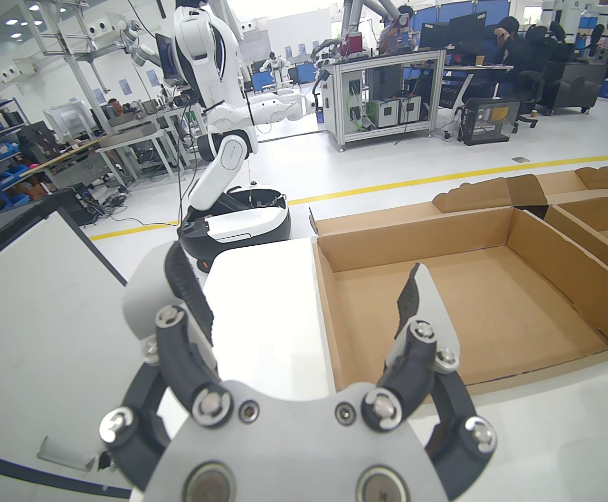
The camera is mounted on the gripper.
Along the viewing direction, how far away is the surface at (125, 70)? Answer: Approximately 3.97 m
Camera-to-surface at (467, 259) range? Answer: Approximately 0.35 m
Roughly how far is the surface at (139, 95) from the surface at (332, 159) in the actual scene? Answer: Approximately 4.28 m
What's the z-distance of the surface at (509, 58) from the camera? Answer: Approximately 2.16 m
